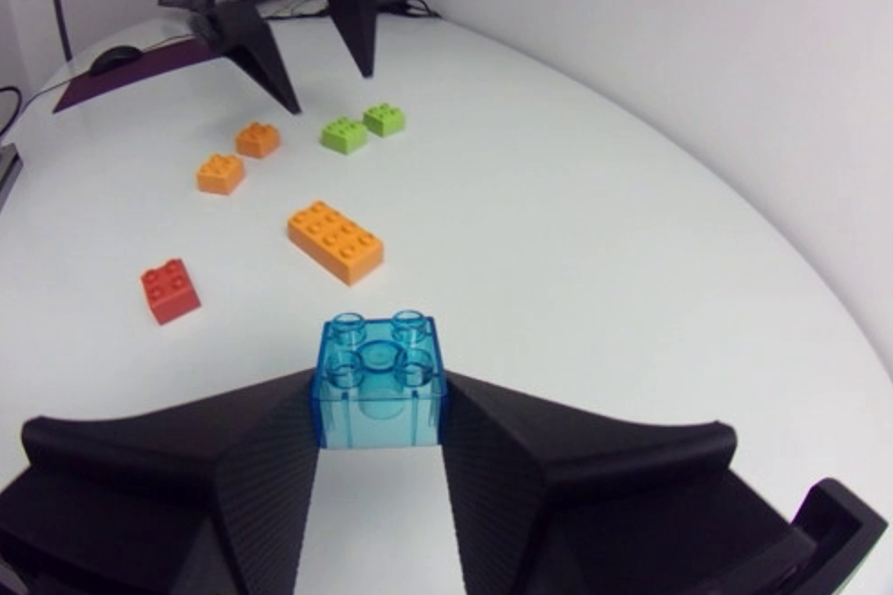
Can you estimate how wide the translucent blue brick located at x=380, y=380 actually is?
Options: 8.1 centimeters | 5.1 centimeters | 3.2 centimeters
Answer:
3.2 centimeters
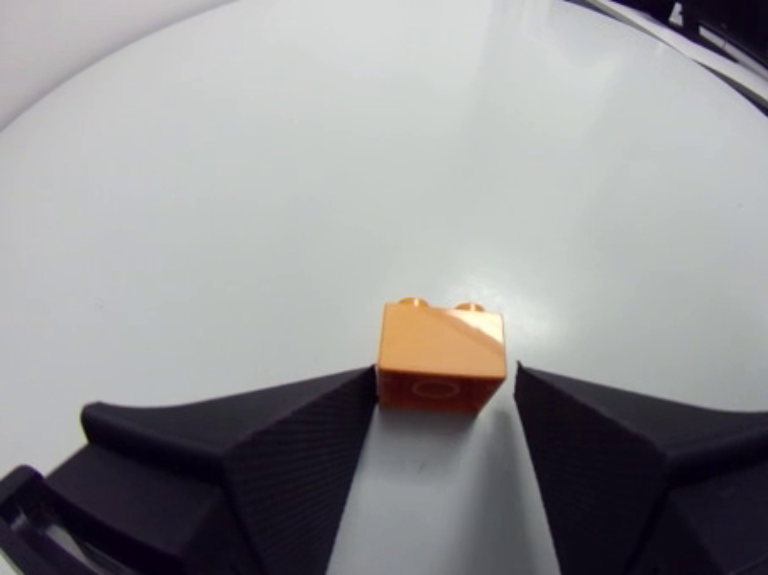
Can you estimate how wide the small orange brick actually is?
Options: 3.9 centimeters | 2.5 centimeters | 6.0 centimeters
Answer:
3.9 centimeters
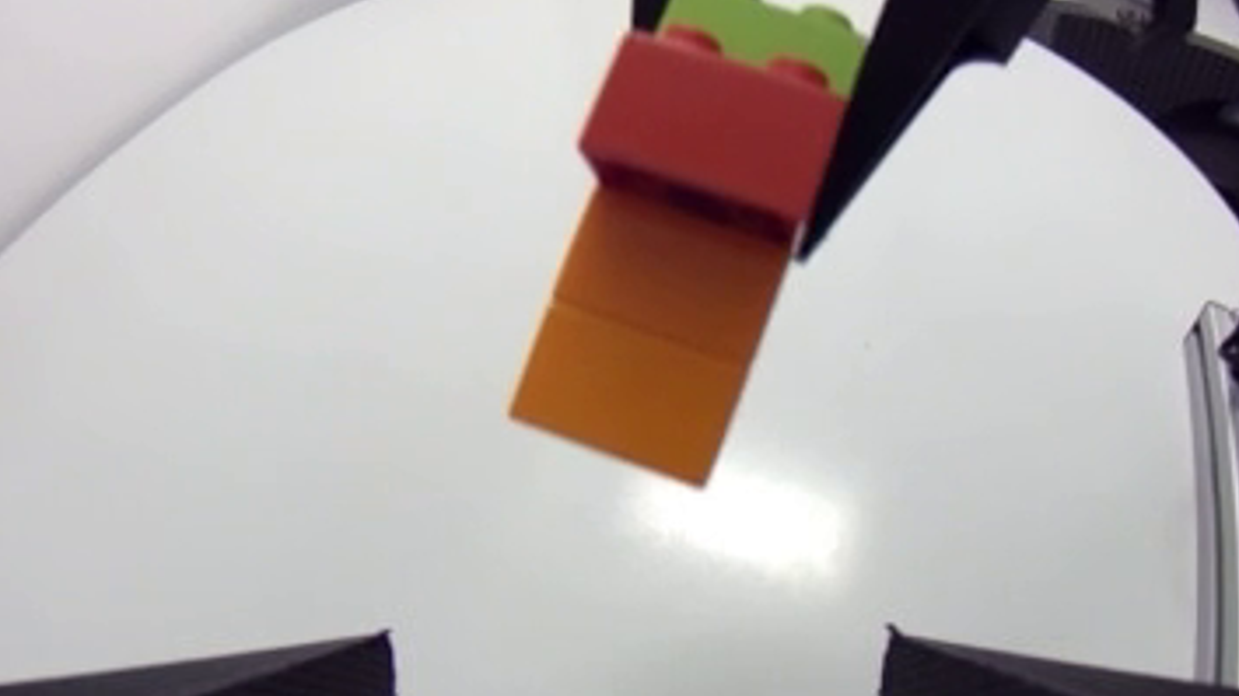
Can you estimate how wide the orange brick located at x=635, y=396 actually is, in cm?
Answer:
1.8 centimeters
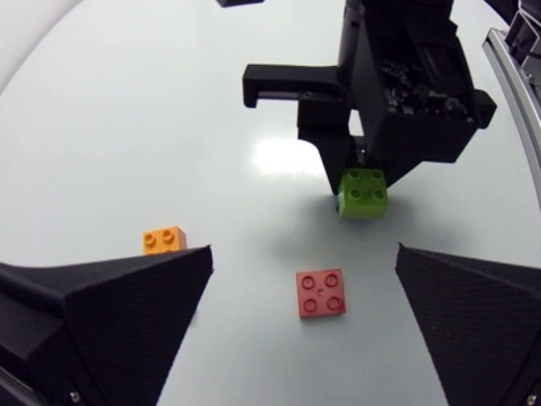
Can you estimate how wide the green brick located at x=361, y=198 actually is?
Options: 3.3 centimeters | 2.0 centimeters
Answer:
3.3 centimeters
